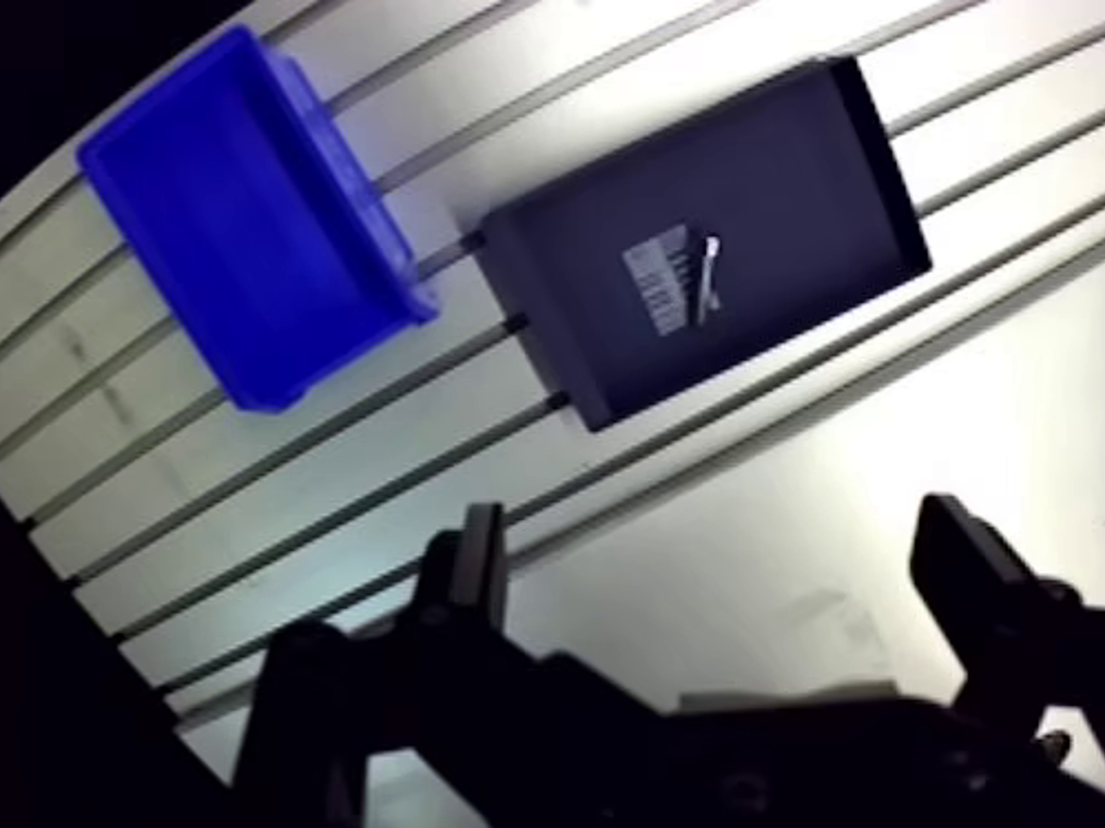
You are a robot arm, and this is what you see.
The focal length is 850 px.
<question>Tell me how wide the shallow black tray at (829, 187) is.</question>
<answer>approximately 12.9 cm</answer>
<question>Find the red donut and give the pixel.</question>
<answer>no red donut visible</answer>
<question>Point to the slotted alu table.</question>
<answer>(917, 443)</answer>
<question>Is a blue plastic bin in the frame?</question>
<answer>yes</answer>
